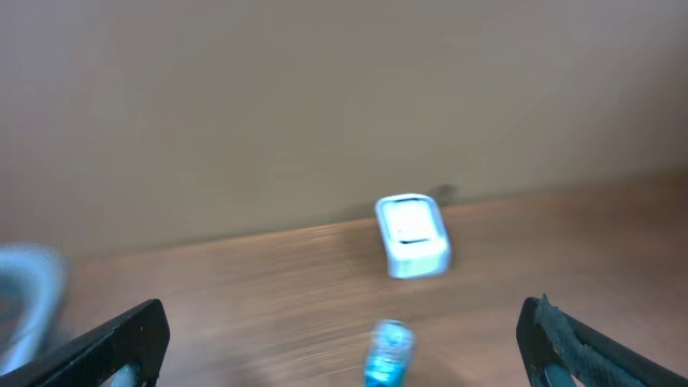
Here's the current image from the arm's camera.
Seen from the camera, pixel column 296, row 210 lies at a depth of 0.67 meters.
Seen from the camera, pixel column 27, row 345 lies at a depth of 0.23 meters.
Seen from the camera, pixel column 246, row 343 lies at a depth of 0.51 meters.
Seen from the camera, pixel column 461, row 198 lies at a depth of 0.73 meters.
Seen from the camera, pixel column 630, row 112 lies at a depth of 0.64 meters.
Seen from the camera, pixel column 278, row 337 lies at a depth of 0.52 meters.
